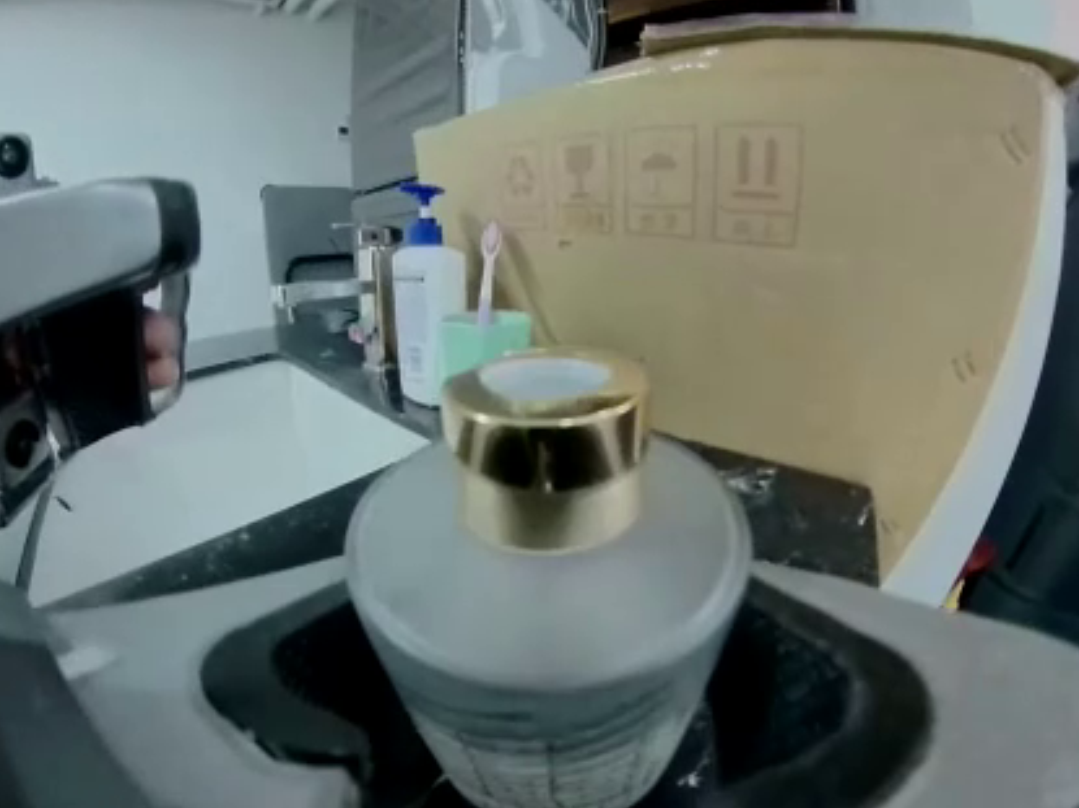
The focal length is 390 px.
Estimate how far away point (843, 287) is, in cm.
19.6
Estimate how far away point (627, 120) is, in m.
0.23
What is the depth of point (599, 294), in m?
0.30
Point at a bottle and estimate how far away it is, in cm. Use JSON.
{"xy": [427, 268], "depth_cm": 32.5}
